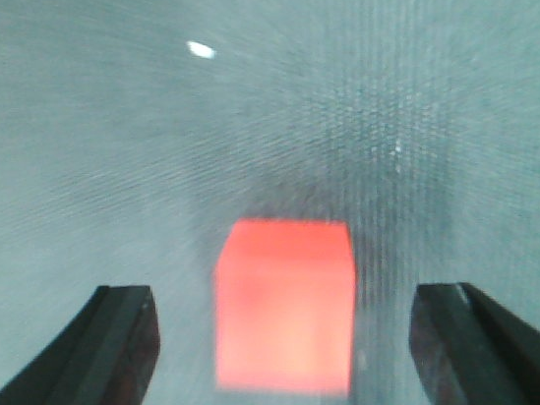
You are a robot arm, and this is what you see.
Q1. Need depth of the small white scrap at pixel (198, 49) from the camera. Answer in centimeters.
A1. 14.9 centimeters

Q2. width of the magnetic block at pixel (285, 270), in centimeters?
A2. 3.9 centimeters

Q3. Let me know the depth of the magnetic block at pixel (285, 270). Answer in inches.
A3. 5.5 inches

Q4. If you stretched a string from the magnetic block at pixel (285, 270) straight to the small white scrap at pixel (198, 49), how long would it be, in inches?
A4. 2.8 inches

